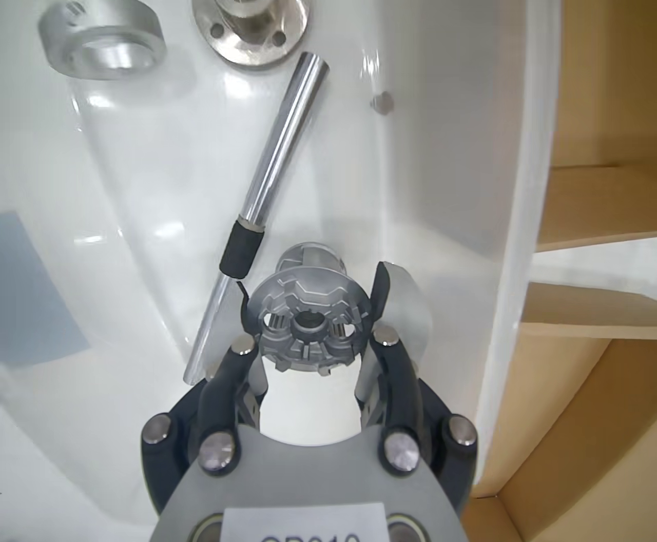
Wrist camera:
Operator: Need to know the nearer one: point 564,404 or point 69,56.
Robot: point 69,56
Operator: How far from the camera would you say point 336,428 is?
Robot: 24.3cm
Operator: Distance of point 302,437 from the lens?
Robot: 24.6cm
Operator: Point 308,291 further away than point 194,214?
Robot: no
